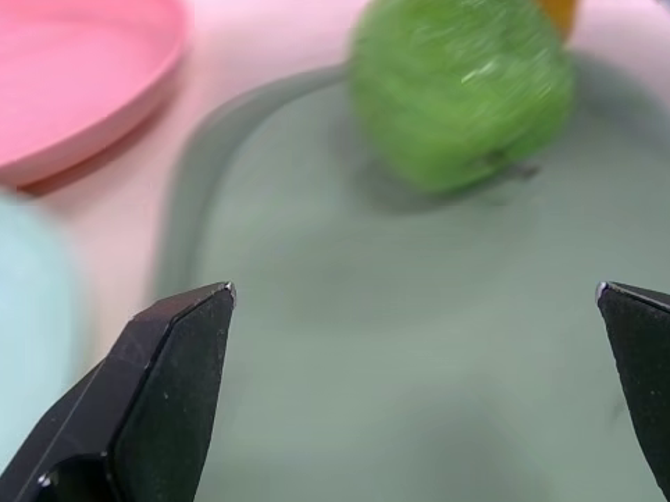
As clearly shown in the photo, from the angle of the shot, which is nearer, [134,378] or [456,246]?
[134,378]

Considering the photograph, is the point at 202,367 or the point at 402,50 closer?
the point at 202,367

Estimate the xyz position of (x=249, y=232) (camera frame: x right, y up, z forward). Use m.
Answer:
(-0.031, 0.006, 0.203)

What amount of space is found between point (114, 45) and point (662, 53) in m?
0.284

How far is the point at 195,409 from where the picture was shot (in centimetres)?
8.1

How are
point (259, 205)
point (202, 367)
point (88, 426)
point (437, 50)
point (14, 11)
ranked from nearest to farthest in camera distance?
point (88, 426), point (202, 367), point (437, 50), point (259, 205), point (14, 11)

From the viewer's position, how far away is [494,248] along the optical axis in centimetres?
18.3

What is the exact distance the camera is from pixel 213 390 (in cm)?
9.0

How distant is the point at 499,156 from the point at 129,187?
148 mm

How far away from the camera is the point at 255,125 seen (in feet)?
0.802

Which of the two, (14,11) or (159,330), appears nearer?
(159,330)

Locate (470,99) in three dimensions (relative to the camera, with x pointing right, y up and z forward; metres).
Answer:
(0.042, 0.047, 0.170)

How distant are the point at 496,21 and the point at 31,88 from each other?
242mm

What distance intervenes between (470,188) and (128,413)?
16.3 centimetres

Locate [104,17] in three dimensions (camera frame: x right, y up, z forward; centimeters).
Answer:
(-13.5, 13.8, 33.6)

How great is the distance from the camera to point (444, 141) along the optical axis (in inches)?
6.82

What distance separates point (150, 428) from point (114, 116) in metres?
0.189

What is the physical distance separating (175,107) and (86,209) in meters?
0.069

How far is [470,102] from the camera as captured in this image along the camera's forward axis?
0.170m

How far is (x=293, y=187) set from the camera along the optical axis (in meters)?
0.217

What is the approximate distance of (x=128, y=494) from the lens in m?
0.062

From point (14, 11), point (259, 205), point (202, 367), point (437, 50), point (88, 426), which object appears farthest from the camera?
point (14, 11)

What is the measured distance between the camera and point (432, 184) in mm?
189
